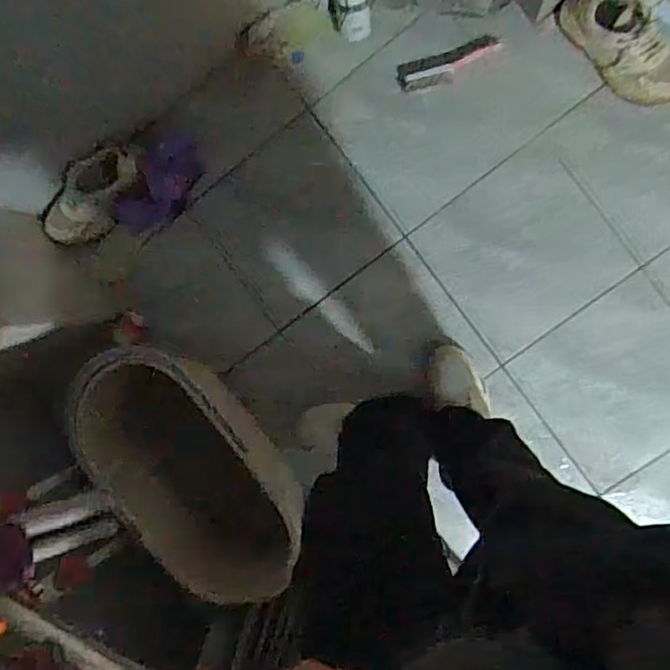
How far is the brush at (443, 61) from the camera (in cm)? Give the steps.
Opposite edges: (396, 80), (501, 43)
Actual size across the view ≈ 19.8 cm
Size in pixels = sqrt((501 - 396)^2 + (80 - 43)^2) = 111 px
Focal length ≈ 630 px
Distance from the camera = focal length * actual size / size in pixels = 630 * 19.8 / 111 = 112.4 cm
